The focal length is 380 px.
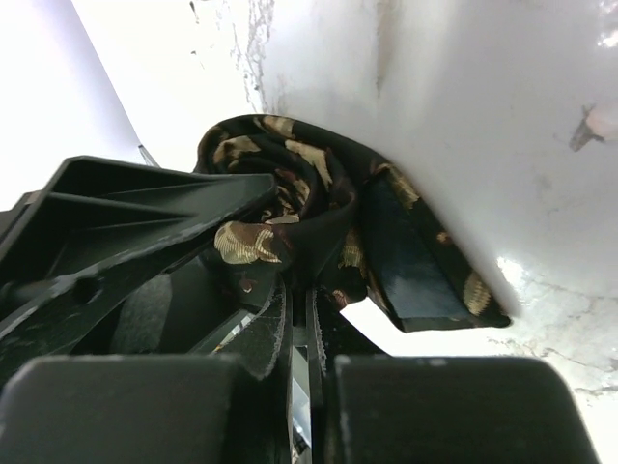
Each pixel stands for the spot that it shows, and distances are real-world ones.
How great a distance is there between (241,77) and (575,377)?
0.172 meters

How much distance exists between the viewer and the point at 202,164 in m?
0.171

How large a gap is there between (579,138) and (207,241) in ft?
0.367

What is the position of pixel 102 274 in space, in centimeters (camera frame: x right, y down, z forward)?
(-6.0, 1.2, 11.0)

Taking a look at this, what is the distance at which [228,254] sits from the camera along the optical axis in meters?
0.130

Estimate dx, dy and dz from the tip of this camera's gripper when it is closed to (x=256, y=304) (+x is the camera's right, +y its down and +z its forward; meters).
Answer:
(-0.021, 0.011, 0.019)

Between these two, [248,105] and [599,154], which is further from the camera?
[248,105]

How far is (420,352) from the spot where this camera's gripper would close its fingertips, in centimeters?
6.5

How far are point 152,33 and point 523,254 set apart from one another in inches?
11.01

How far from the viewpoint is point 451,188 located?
0.103 metres

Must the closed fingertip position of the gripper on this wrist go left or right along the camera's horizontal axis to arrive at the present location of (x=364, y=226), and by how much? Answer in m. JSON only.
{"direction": "right", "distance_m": 0.023}

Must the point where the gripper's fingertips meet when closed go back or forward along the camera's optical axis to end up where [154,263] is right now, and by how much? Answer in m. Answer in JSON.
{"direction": "back", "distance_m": 0.025}

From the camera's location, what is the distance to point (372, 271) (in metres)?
0.146

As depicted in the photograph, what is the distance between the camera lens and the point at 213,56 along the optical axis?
0.194 metres

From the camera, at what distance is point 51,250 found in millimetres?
126

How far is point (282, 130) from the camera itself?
15.2cm

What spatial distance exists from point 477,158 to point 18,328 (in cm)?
12.0

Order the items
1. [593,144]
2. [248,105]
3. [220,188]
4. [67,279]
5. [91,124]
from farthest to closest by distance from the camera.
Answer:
[91,124]
[248,105]
[220,188]
[67,279]
[593,144]

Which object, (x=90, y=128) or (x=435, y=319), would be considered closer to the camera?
(x=435, y=319)

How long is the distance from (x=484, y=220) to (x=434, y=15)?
5.1cm

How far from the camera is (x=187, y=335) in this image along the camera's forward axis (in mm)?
161

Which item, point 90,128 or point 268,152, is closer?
point 268,152

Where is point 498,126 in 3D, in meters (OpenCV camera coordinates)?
(0.042, -0.023, 0.082)

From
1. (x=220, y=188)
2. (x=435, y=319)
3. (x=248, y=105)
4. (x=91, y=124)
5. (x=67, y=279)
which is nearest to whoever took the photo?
(x=67, y=279)

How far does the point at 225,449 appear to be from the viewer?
3.3 centimetres

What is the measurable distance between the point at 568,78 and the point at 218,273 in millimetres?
153

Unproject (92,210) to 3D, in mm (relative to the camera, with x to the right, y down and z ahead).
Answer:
(-77, -8, 135)
